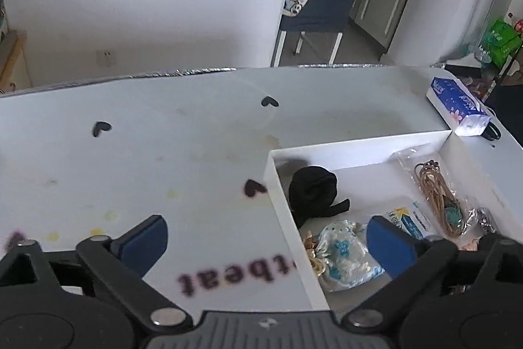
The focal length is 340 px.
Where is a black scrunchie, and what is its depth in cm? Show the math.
Position in the image: (313, 186)
Edges: (306, 166), (323, 217)
Size in pixels = sqrt((323 - 306)^2 + (217 - 166)^2) = 54 px
Real size: about 6.2 cm
Depth = focal length * real size / size in pixels = 340 * 6.2 / 54 = 39.0 cm
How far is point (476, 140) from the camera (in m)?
0.552
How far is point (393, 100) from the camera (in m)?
0.591
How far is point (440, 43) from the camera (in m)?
1.757
